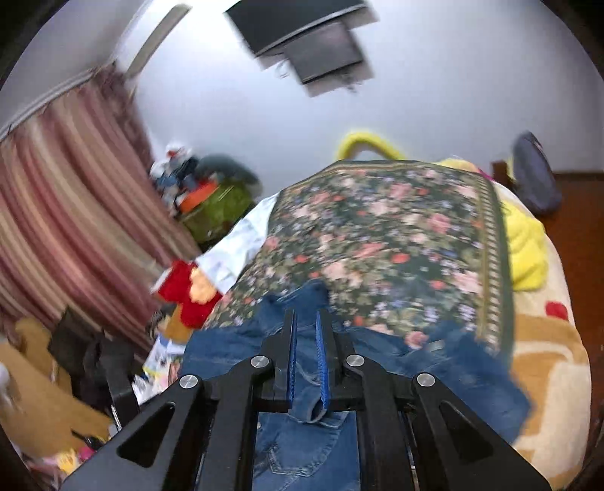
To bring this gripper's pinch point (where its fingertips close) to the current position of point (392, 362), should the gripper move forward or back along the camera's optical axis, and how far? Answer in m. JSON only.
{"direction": "forward", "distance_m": 0.165}

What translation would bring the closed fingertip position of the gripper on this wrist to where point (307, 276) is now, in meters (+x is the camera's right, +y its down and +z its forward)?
(0.006, 0.013, 0.396)

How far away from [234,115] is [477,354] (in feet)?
5.949

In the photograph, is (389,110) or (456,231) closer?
(456,231)

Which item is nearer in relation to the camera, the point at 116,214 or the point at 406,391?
the point at 406,391

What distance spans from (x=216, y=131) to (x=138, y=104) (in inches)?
41.42

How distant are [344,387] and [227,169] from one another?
5.831ft

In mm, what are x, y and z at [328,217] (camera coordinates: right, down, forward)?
(73, -108, 679)

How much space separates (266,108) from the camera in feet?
4.377

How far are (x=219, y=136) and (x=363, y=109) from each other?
1.109m

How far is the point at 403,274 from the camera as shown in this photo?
0.378 m

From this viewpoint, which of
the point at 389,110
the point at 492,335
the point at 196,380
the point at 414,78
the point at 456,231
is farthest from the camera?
the point at 389,110

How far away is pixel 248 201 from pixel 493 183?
1.756 m

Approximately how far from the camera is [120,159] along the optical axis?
1370 millimetres

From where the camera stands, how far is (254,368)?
0.071 meters

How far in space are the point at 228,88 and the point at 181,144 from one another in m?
0.745

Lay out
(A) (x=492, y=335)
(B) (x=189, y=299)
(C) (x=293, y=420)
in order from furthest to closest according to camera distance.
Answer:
(B) (x=189, y=299), (C) (x=293, y=420), (A) (x=492, y=335)

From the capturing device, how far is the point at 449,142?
1.095 meters

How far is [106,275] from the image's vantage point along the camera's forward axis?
1.261m

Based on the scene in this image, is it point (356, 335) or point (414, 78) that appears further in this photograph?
point (414, 78)

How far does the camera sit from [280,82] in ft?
3.836

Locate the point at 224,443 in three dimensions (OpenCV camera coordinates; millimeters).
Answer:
(-20, 47, 41)

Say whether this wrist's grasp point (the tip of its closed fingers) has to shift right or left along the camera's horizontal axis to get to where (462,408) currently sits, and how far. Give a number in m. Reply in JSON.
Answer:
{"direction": "right", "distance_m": 0.047}

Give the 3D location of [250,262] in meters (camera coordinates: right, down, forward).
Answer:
(-0.177, 0.026, 0.761)

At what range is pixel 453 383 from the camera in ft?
0.711

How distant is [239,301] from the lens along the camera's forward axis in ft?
2.006

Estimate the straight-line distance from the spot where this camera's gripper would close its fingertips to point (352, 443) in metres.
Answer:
0.247
